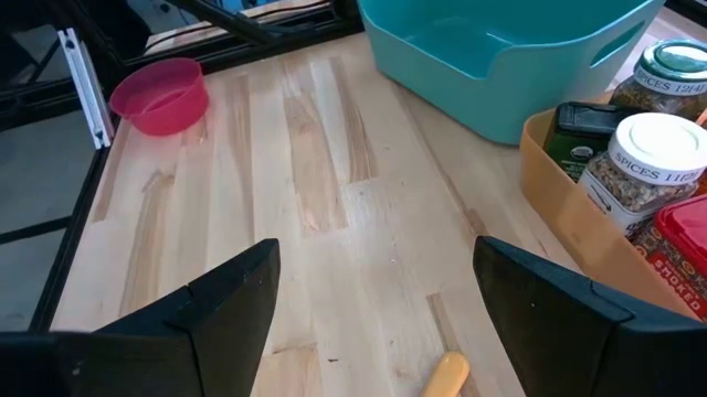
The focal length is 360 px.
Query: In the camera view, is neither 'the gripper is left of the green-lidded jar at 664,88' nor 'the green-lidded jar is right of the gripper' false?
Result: yes
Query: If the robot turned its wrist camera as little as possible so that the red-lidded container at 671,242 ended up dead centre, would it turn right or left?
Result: right
